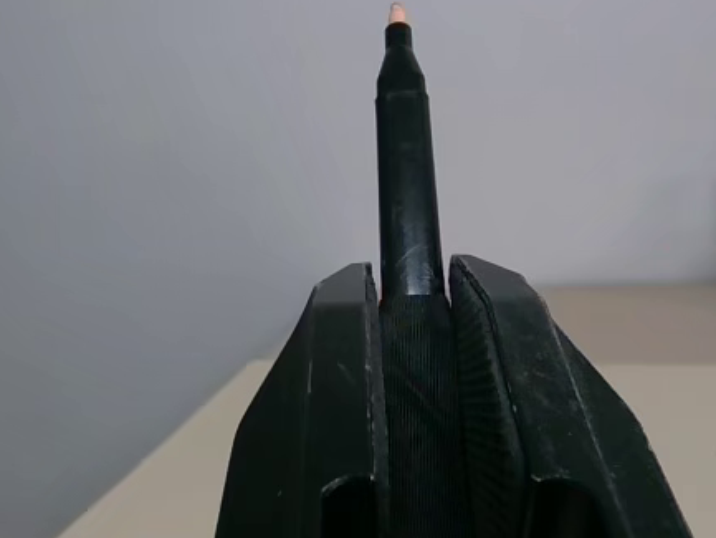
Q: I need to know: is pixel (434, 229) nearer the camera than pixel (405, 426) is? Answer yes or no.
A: no
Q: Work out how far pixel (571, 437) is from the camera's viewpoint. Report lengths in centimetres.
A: 6.2
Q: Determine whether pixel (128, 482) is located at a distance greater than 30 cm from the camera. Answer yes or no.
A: yes
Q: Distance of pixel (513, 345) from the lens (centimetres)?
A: 7.2
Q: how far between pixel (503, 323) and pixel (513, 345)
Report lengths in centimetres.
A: 0.4
